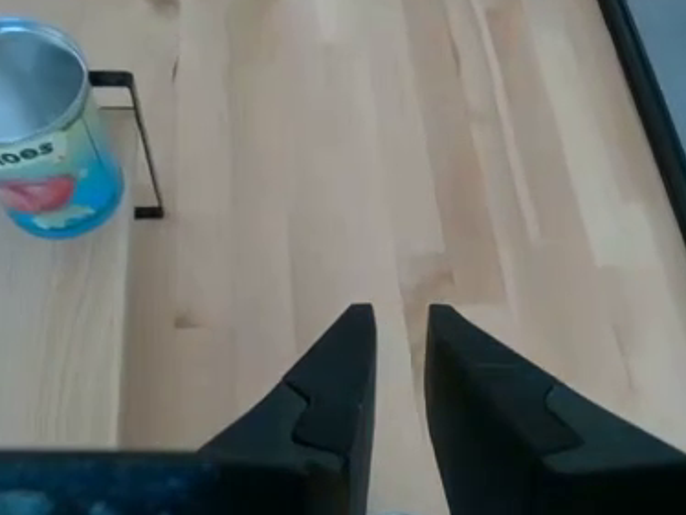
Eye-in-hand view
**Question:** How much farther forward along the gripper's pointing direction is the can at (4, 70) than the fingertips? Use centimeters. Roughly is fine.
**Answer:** 18

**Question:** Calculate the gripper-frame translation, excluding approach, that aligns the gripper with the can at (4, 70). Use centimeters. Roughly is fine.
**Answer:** left 16, up 3

